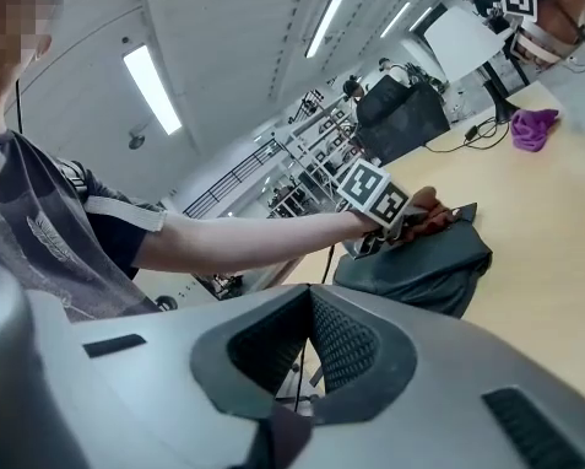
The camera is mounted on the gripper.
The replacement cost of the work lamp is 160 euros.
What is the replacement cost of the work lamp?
160 euros.
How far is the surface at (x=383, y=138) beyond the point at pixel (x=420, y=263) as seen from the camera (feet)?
2.2
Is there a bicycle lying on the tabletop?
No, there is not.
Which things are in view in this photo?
A table, dark fabric, a purple cloth, a person, square black-and-white markers, cables and ceiling lights.
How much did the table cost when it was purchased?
The photo cannot show that.
